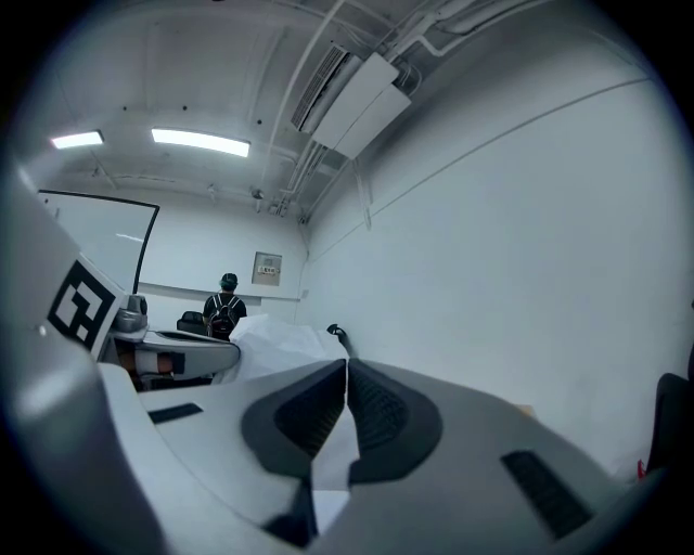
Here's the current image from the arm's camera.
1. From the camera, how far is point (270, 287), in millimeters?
about 2725 mm
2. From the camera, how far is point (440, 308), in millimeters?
about 909 mm
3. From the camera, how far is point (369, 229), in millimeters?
about 1614 mm
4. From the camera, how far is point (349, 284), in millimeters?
about 1767 mm
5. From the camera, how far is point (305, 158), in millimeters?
about 1921 mm
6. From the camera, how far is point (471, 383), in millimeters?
about 660 mm
